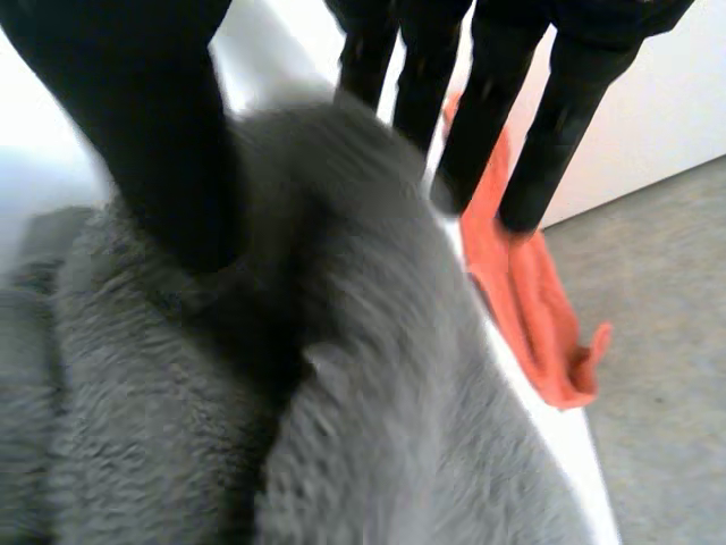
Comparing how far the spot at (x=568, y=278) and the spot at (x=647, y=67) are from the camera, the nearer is the spot at (x=647, y=67).
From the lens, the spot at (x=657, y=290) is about 684 mm away.
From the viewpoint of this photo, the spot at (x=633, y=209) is 779 mm away.
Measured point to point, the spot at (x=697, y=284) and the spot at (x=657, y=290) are 50 mm apart.
